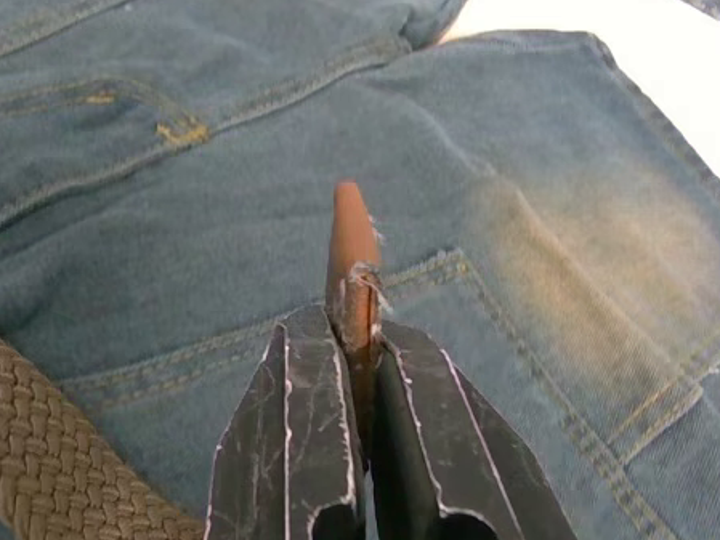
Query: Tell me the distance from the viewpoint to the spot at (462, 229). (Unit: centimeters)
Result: 25.7 cm
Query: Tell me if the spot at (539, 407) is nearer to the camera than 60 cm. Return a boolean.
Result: True
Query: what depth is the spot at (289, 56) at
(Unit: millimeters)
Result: 269 mm
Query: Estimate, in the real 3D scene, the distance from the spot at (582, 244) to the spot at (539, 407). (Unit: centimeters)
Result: 9.7 cm
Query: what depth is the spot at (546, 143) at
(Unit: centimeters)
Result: 32.4 cm
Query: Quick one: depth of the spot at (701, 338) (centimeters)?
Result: 28.5 cm
